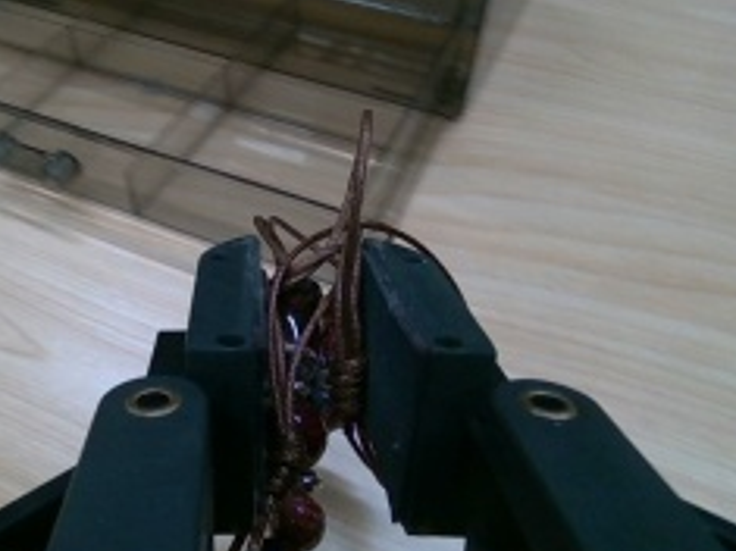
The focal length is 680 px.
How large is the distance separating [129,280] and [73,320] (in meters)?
0.02

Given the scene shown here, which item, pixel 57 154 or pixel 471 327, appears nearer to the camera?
pixel 471 327

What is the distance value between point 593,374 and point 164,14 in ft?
0.79

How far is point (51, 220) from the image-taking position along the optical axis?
0.21m

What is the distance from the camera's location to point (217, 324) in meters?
0.08

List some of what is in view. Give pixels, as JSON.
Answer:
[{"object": "bracelet", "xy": [302, 414]}]

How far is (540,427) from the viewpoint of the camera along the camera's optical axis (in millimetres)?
71

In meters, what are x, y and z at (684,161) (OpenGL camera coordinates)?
(0.111, 0.041, -0.263)

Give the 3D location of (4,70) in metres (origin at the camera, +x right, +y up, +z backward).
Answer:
(-0.152, 0.087, -0.265)

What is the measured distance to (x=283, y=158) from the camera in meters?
0.24

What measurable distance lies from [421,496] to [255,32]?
261 millimetres

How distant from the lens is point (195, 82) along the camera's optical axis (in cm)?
27.1

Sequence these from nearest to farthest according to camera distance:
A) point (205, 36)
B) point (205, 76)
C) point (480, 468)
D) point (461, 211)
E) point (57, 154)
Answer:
point (480, 468) < point (57, 154) < point (461, 211) < point (205, 76) < point (205, 36)

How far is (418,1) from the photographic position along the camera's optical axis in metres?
0.24

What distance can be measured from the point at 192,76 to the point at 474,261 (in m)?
0.14

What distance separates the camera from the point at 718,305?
0.22m

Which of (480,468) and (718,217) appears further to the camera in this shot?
(718,217)

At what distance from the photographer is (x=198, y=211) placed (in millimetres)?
207
